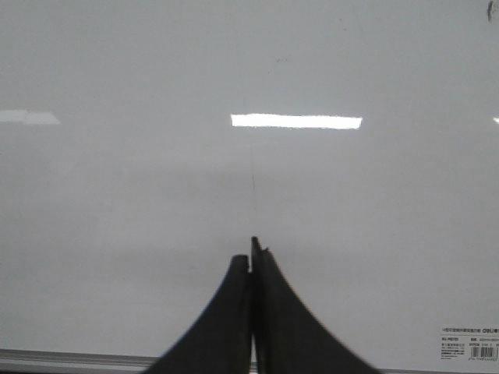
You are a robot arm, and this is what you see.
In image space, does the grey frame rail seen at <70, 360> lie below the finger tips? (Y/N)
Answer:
Y.
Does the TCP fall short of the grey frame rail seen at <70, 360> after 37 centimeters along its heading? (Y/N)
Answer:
N.
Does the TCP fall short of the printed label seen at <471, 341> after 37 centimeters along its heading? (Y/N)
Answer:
N.
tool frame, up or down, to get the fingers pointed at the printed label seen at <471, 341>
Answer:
down
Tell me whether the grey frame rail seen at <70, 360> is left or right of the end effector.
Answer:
left
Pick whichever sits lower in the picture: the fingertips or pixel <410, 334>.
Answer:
Pixel <410, 334>.
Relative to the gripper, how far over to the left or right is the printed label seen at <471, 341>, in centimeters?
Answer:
17.7 to the right
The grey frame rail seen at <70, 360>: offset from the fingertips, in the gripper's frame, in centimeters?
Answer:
15.4 to the left; 18.9 down; 15.4 forward
